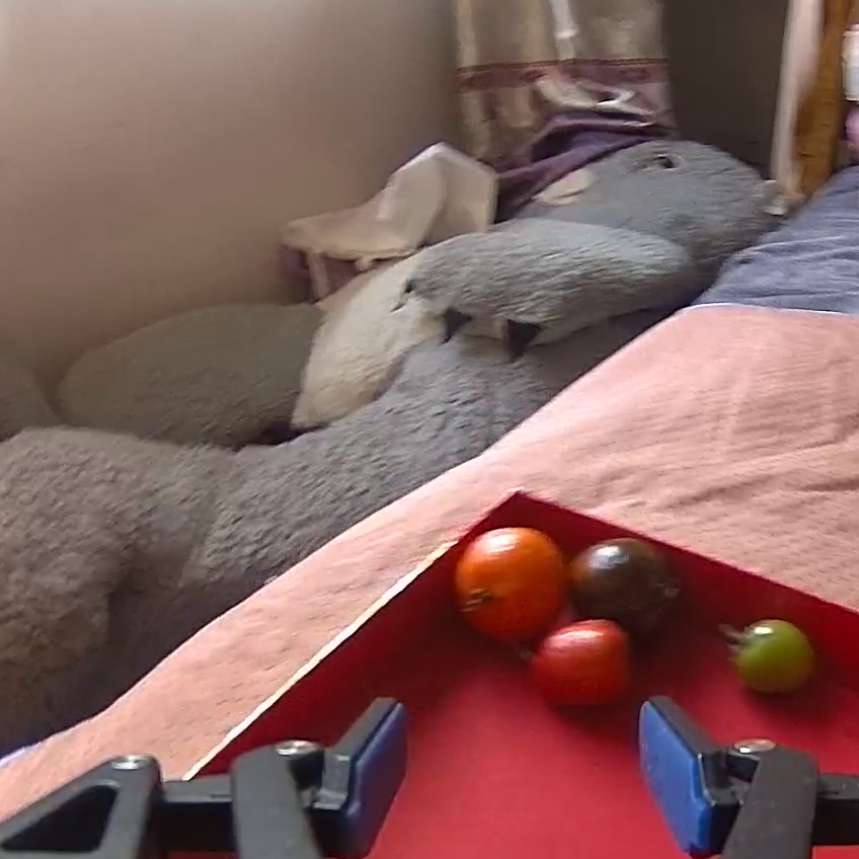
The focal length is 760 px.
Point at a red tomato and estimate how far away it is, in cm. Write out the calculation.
Location: (582, 662)
Edge pixels: (530, 665), (632, 665)
Size in pixels = 632 - 530 = 102 px
Real size ≈ 3.4 cm
Depth = focal length * real size / size in pixels = 760 * 3.4 / 102 = 25.3 cm
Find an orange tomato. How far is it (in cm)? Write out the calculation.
Location: (509, 581)
Edge pixels: (453, 585), (569, 585)
Size in pixels = 569 - 453 = 116 px
Real size ≈ 4.1 cm
Depth = focal length * real size / size in pixels = 760 * 4.1 / 116 = 26.9 cm
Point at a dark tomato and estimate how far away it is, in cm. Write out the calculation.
Location: (625, 587)
Edge pixels: (572, 566), (675, 600)
Size in pixels = sqrt((675 - 572)^2 + (600 - 566)^2) = 108 px
Real size ≈ 3.8 cm
Depth = focal length * real size / size in pixels = 760 * 3.8 / 108 = 26.7 cm
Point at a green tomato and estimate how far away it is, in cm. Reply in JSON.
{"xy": [772, 655], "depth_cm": 25.0}
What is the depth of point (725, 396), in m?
0.408
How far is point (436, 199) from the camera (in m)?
1.071
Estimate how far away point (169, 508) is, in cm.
65.8
